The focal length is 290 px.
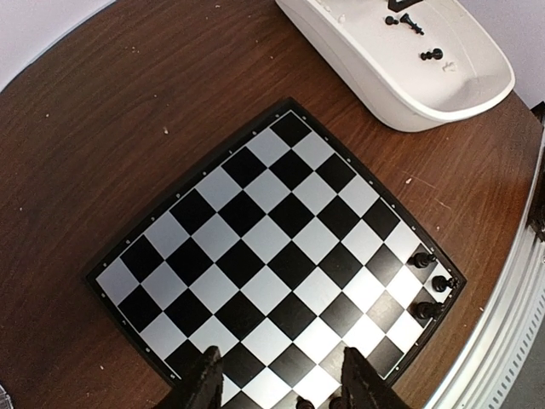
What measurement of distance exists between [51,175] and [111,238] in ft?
0.378

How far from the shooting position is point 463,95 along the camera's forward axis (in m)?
0.342

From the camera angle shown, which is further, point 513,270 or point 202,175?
point 513,270

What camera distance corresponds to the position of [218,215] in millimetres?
249

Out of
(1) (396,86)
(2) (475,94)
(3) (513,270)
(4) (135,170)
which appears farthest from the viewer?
(2) (475,94)

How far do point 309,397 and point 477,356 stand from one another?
0.708ft

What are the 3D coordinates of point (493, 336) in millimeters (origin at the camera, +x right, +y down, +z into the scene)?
(267, 154, 269)

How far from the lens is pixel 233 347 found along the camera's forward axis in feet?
0.732

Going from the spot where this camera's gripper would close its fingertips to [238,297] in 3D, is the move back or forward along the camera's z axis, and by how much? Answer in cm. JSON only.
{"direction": "forward", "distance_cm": 14.1}

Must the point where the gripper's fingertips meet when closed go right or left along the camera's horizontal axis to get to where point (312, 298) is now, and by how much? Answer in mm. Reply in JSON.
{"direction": "right", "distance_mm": 27}

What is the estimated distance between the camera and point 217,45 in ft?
1.040

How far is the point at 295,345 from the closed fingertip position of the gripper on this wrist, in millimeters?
150

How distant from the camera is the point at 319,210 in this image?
26.2 cm

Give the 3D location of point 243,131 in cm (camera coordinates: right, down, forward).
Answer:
(-3.6, -8.0, 27.3)

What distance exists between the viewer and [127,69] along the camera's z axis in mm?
294

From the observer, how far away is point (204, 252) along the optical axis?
24.0 centimetres

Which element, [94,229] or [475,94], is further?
[475,94]

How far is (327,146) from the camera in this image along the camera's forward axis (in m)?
0.280

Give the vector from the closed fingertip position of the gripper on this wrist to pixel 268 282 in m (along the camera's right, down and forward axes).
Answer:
(-0.011, 0.006, 0.148)

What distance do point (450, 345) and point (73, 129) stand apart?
49.9cm

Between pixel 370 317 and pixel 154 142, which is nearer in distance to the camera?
pixel 370 317

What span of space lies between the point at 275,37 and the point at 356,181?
224 millimetres

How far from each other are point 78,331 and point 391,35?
0.556 metres

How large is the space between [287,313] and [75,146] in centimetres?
28.9

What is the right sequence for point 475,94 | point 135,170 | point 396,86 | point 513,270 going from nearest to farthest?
point 396,86 < point 135,170 < point 513,270 < point 475,94

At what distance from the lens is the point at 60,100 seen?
0.899ft

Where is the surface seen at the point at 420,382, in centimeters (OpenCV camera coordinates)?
(15.1, 18.2, 24.8)
